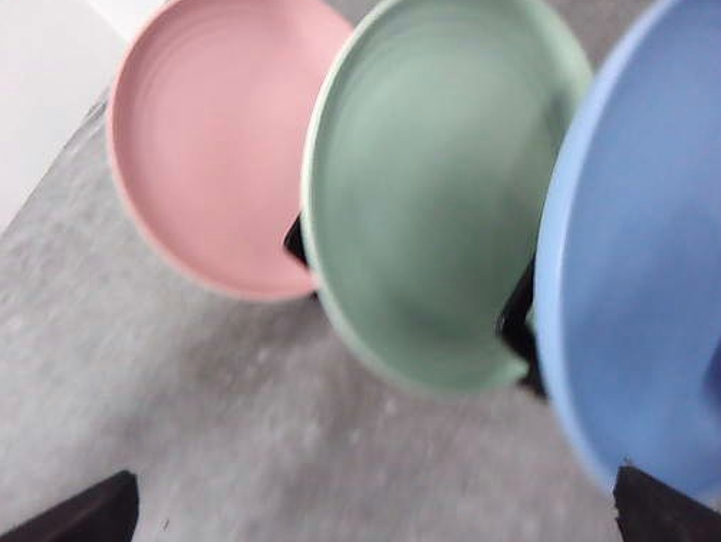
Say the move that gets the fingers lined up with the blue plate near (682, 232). right: 12.9 cm, then up: 1.3 cm
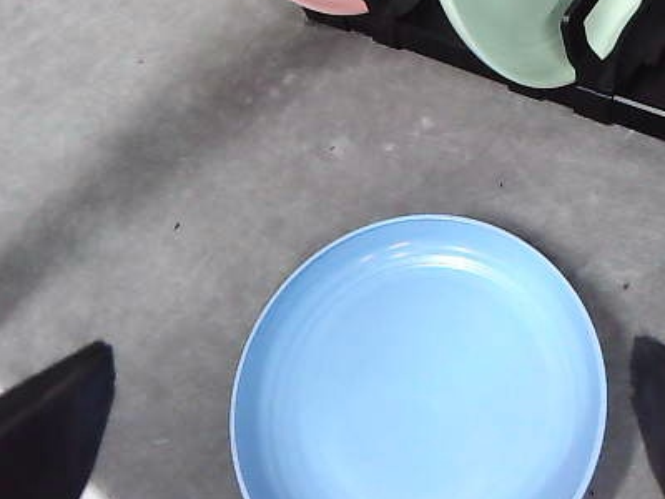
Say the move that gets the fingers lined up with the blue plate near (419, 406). right: 2.5 cm, then down: 18.1 cm
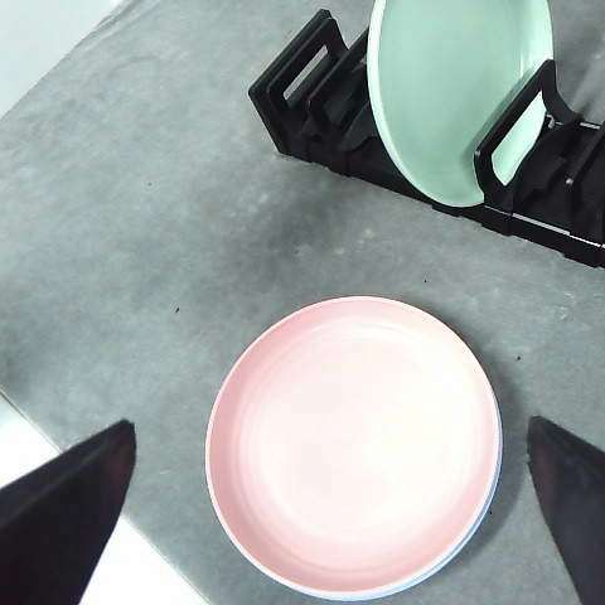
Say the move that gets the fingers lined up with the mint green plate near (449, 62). right: 8.7 cm, then up: 8.4 cm
